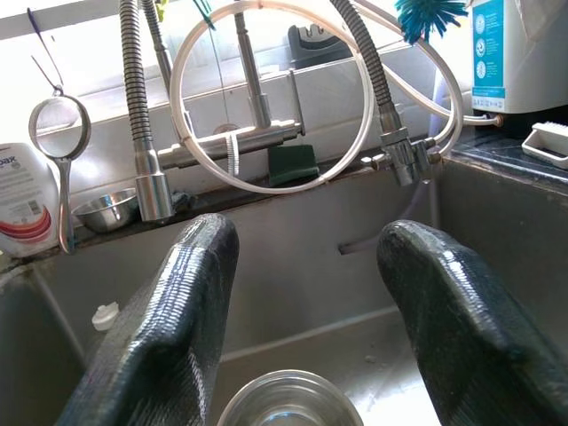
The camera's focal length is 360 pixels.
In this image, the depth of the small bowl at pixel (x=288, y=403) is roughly 380mm.
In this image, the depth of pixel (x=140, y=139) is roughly 257mm.
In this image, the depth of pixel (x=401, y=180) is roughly 333mm.
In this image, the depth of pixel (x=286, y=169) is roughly 464mm.
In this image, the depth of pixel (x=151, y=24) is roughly 394mm.
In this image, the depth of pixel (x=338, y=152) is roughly 498mm.
